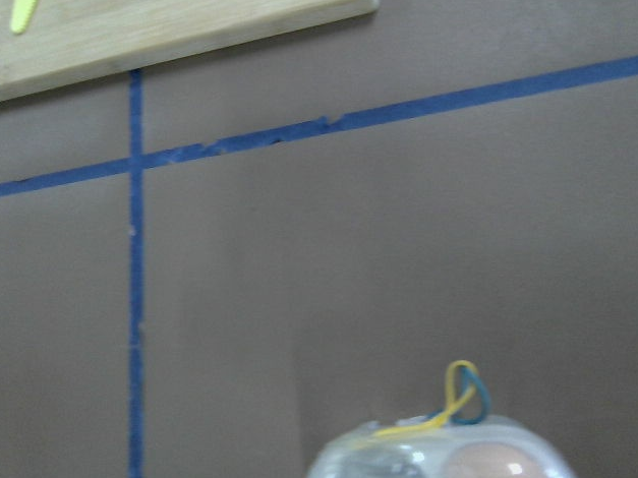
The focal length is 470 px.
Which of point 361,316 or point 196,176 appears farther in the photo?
point 196,176

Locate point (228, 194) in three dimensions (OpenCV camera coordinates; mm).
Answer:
(-55, -27, 286)

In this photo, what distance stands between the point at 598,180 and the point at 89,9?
0.34 metres

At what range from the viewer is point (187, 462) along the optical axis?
266 mm

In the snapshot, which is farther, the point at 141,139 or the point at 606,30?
the point at 141,139

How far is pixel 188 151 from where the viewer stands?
11.77 inches

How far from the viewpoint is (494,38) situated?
0.841ft

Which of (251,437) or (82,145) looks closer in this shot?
(251,437)

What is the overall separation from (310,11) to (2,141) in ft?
0.81

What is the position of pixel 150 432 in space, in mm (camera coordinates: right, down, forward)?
(-99, 113, 275)

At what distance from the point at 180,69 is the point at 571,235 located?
255 millimetres

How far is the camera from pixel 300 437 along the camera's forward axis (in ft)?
0.82

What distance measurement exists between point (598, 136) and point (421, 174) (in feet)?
0.29

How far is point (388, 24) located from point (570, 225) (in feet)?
0.50

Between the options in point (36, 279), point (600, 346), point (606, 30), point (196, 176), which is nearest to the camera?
point (600, 346)

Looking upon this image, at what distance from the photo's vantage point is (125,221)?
30.4cm

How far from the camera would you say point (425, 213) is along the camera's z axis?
25.1 centimetres

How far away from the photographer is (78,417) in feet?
0.95

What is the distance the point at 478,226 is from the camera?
0.24 meters

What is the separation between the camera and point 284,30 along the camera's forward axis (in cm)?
28.9

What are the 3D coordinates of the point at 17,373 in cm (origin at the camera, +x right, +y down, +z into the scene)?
(-19.7, 8.8, 30.8)

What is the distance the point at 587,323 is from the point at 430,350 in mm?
74

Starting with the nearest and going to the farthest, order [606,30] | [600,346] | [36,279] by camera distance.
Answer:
[600,346] → [606,30] → [36,279]
